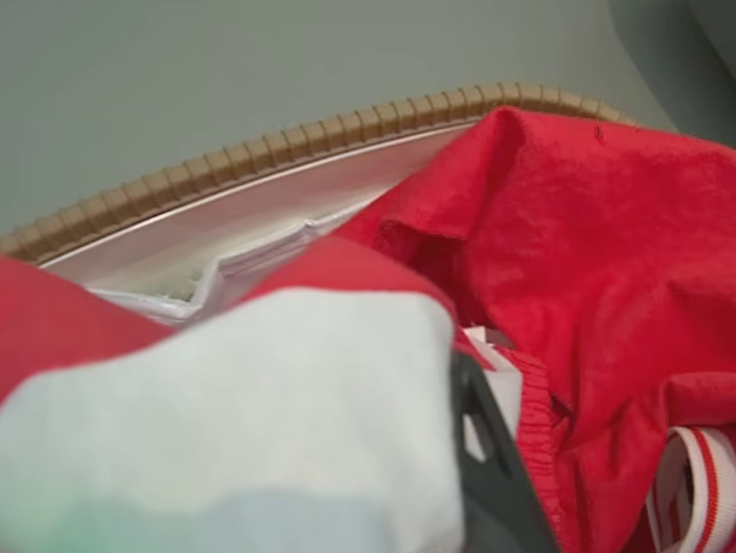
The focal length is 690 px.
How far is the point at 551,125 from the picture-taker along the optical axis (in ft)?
0.717

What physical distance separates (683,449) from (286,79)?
1.046 ft

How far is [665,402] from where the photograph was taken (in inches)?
7.78

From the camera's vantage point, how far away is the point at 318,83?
42.6 centimetres

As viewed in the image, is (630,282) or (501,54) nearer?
(630,282)

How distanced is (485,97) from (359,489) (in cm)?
19.9

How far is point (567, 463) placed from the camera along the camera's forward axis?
0.712 ft

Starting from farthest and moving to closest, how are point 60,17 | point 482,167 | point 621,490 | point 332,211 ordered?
point 60,17, point 332,211, point 482,167, point 621,490

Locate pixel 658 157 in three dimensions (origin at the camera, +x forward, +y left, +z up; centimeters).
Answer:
(21.5, -9.3, 3.8)

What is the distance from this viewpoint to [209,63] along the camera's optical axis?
42.2cm

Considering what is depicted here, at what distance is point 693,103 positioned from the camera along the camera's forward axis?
0.453 m

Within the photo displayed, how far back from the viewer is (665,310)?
21.0 cm

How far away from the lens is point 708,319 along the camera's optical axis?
0.204 m

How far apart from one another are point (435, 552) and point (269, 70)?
393mm

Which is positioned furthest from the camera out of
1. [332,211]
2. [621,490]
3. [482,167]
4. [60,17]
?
[60,17]

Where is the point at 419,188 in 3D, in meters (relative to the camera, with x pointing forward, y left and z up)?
(0.229, -0.018, 0.029)

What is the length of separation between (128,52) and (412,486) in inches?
15.95

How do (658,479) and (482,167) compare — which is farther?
(482,167)

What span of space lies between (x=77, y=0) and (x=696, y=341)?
39.8cm

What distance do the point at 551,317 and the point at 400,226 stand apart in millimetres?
63

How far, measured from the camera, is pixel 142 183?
0.218 metres

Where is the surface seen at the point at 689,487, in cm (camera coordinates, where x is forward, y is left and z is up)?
(19.0, -9.5, -6.2)

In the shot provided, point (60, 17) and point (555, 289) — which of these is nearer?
point (555, 289)
